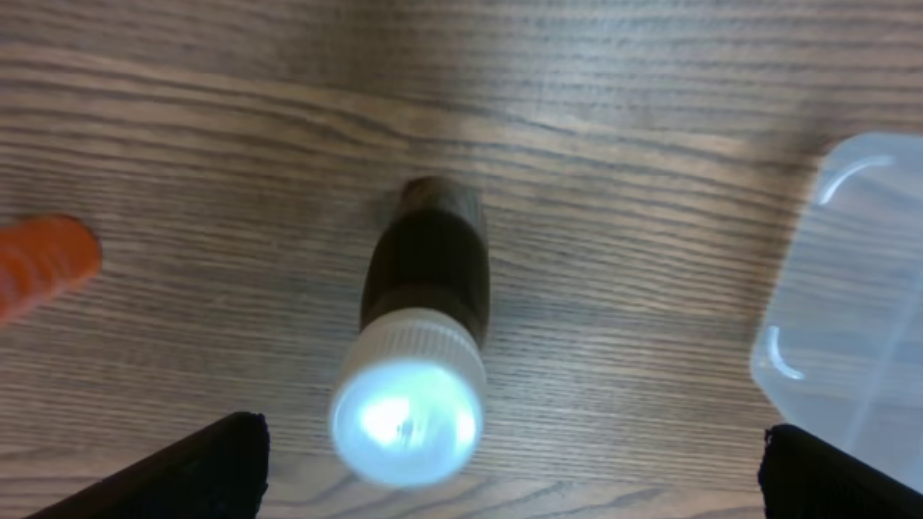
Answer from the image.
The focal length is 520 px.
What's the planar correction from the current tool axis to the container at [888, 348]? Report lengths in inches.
Right by 6.6 in, down by 2.5 in
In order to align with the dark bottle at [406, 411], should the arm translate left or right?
Left
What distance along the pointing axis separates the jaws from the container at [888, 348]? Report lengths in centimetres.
Roughly 11.8 cm
